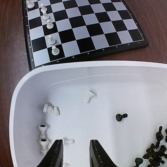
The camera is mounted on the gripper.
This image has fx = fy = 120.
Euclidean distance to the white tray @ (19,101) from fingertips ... 11.4 centimetres
